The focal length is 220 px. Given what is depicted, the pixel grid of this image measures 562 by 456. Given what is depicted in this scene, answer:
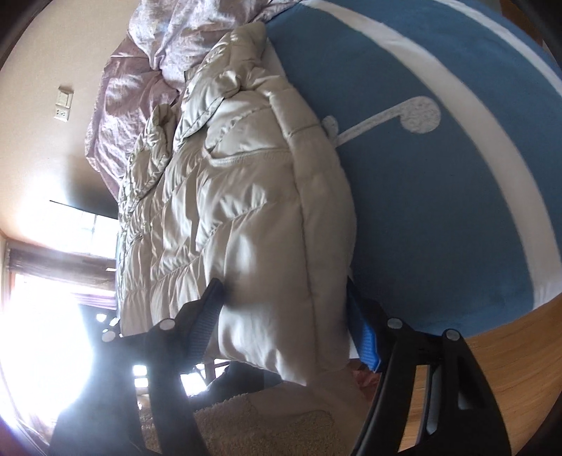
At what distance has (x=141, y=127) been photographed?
0.480 m

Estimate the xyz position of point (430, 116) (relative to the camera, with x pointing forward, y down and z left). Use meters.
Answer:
(0.102, -0.074, -0.099)

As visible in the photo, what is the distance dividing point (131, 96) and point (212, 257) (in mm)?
640

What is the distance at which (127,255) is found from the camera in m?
0.353

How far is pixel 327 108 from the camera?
0.519ft

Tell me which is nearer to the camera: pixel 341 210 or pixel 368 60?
pixel 341 210

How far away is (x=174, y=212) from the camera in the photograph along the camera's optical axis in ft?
0.773

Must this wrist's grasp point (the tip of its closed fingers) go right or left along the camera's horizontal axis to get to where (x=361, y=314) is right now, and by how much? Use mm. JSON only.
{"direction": "right", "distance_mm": 33}

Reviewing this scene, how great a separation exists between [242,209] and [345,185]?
5.9cm

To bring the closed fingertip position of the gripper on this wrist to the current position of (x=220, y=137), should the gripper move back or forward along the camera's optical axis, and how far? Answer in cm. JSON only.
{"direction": "forward", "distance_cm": 6.0}

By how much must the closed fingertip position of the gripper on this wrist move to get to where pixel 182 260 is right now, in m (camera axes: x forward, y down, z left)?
(0.071, -0.005, 0.099)

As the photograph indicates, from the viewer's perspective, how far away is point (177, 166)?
9.77 inches

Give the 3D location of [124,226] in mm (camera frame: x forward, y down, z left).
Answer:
(414, -7, 368)

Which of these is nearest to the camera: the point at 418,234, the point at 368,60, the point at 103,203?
the point at 418,234

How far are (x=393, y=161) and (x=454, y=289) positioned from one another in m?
0.084

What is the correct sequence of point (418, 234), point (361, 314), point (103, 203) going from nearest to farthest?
point (361, 314)
point (418, 234)
point (103, 203)

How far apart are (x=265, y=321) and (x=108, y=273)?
10.970 feet

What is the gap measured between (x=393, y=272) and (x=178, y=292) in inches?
7.06

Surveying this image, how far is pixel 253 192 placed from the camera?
0.385ft

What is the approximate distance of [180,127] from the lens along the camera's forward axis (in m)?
0.258

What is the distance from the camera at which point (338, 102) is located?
153 mm

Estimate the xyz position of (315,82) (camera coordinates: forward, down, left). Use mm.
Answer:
(173, -142, -35)

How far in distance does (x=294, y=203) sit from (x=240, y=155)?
0.073 meters

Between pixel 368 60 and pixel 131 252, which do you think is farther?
pixel 131 252

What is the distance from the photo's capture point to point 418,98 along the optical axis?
0.354 ft

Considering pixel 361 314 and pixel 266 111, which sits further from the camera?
pixel 266 111

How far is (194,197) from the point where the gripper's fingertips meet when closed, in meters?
0.129
